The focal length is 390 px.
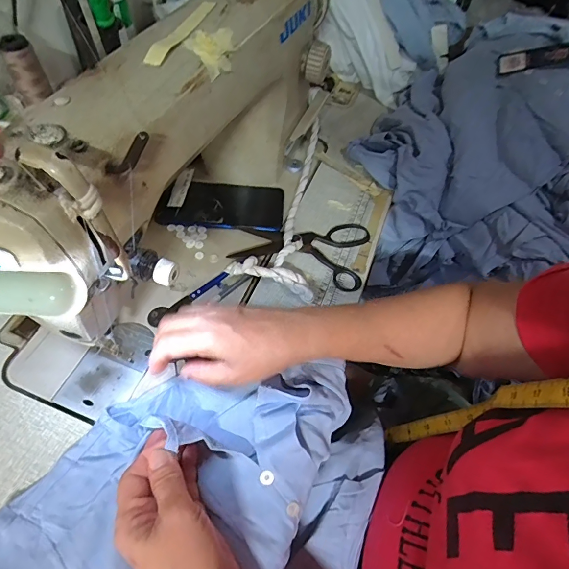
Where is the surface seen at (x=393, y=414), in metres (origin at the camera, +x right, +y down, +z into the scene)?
(0.137, 0.162, 0.485)

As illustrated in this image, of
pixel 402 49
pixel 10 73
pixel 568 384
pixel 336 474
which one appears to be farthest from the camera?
pixel 402 49

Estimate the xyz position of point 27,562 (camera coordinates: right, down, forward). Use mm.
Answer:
(-183, 198, 276)

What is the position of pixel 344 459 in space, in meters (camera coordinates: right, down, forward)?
(0.060, 0.174, 0.386)

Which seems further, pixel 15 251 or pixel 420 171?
pixel 420 171

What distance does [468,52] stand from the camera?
663mm

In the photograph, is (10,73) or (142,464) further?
(10,73)

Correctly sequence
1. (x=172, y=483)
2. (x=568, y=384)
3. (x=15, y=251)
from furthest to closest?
(x=172, y=483)
(x=568, y=384)
(x=15, y=251)

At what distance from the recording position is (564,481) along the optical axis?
21.9 centimetres

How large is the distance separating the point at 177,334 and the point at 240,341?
0.170ft

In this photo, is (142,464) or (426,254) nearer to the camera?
(142,464)

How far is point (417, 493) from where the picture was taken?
33.6cm

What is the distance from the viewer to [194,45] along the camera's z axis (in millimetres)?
294

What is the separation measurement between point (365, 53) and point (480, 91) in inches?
7.62

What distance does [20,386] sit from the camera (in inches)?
14.03

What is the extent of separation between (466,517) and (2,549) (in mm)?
324

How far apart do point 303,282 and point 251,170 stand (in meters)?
0.176

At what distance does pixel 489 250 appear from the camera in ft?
1.627

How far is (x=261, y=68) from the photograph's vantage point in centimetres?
36.7

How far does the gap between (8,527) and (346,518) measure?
27.3 centimetres

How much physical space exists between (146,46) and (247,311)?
21.2 cm

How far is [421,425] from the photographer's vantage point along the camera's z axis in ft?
1.342

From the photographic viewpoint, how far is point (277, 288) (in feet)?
1.417
